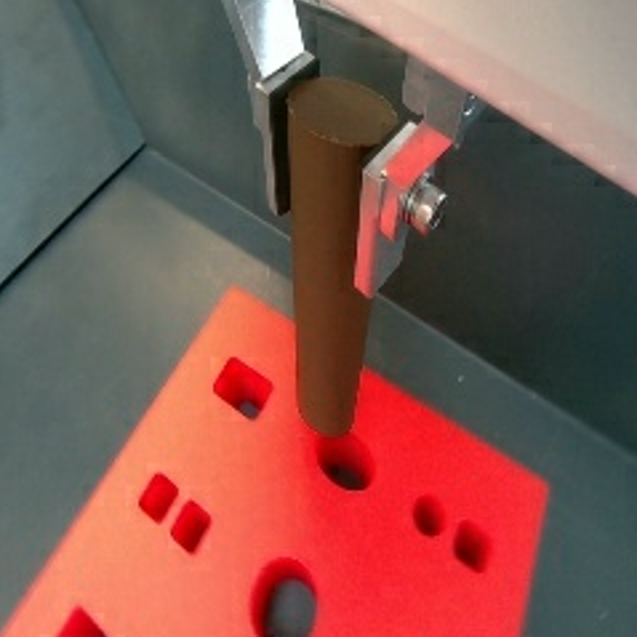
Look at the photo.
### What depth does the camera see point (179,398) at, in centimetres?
Approx. 26.7 centimetres

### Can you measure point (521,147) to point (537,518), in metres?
Approx. 0.163 metres

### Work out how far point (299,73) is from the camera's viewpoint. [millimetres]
Approx. 134 millimetres

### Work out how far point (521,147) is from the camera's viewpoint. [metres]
Approx. 0.254 metres

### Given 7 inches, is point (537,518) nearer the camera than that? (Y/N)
N

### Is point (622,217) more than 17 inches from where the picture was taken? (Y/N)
N

